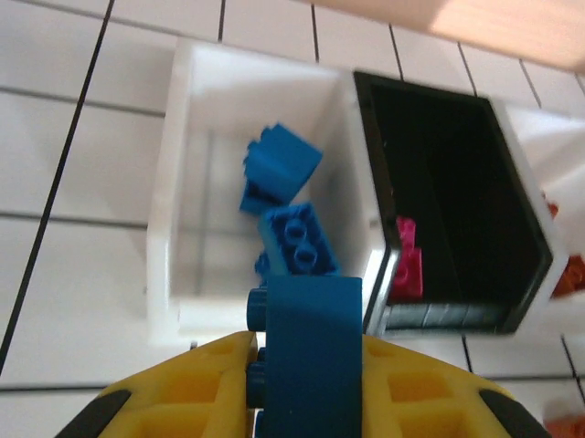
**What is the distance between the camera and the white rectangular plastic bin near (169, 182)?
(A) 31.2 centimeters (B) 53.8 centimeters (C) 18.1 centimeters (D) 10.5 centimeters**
(C) 18.1 centimeters

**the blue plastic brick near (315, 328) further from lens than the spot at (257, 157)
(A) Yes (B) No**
(B) No

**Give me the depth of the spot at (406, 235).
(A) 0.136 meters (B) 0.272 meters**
(B) 0.272 meters

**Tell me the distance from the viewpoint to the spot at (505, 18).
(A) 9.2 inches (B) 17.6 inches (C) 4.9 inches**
(B) 17.6 inches

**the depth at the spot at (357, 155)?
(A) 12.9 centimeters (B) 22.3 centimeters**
(B) 22.3 centimeters

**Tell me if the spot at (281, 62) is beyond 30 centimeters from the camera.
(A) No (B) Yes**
(A) No

